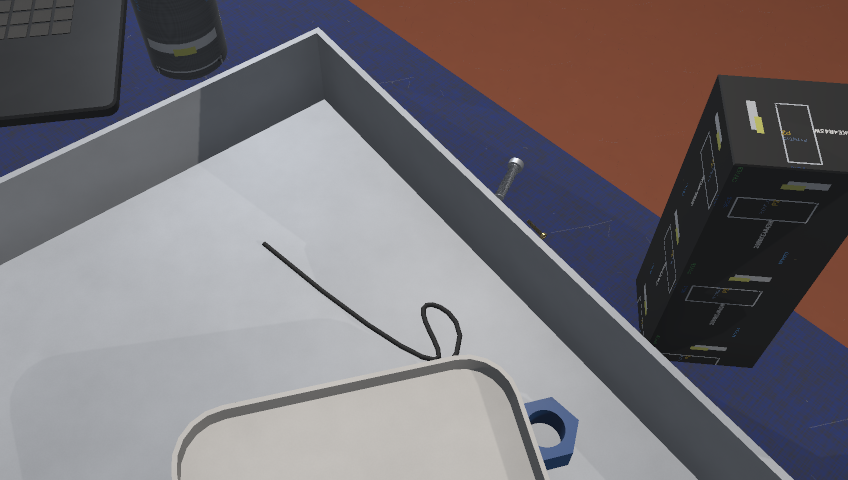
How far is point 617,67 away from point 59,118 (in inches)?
60.95

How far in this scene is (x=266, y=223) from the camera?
63.3 centimetres

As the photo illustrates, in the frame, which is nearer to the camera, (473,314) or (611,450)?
(611,450)

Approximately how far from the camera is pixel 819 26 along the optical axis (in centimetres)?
209.5

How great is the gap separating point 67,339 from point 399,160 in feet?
0.89

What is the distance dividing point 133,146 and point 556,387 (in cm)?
35.1

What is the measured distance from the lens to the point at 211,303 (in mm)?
591

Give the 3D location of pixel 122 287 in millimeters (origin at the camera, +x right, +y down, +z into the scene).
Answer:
(-217, 34, 598)

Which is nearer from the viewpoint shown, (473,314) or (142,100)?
(473,314)

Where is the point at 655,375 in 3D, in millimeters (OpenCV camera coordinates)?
(139, 81, 498)

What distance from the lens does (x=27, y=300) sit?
59.0 cm

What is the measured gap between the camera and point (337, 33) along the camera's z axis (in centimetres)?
76.7

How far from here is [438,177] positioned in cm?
60.5

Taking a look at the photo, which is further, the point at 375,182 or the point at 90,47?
the point at 90,47

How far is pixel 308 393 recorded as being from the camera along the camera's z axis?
1.595 ft

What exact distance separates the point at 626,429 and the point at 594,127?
55.79 inches

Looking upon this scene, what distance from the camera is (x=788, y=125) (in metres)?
0.42
